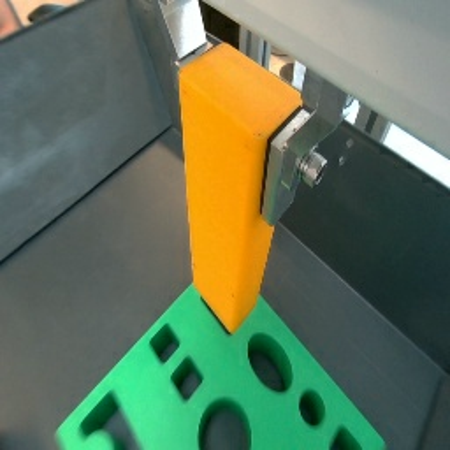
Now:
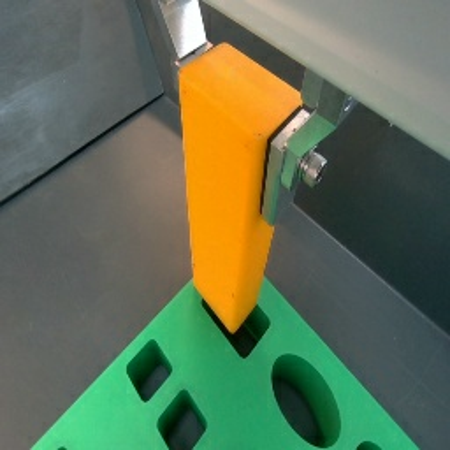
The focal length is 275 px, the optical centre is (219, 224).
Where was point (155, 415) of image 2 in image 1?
[169, 372]
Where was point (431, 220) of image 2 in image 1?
[370, 234]
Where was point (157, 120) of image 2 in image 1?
[166, 149]
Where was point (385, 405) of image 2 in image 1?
[335, 369]
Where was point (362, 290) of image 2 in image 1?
[325, 286]
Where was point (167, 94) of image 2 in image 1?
[175, 125]
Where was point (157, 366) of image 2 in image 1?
[169, 343]
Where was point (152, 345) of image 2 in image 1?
[166, 327]
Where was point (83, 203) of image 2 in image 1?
[111, 221]
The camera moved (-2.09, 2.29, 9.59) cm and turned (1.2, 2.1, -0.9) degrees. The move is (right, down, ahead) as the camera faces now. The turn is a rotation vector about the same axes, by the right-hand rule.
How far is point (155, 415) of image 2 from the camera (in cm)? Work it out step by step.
In image 1: (169, 372)
Lens distortion: small, but non-square pixels can throw off triangulation
Depth by eye ≈ 19.1 cm
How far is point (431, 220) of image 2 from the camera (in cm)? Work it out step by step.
In image 1: (370, 234)
Lens distortion: small
Corrected for the turn = (370, 234) rotated by (-1.2, -2.1, 0.9) degrees = (357, 242)
Disparity in x = 357 − 431 = -74 px
Pixels from centre = 357 − 219 = 138 px
Depth = (focal length × move right − pixels from centre × move ahead) ÷ disparity = (275 × (-2.09) − 138 × 9.59) ÷ (-74) = (-574.75 − 1323.42) ÷ (-74) = -1898.17 ÷ (-74) = 25.7 cm
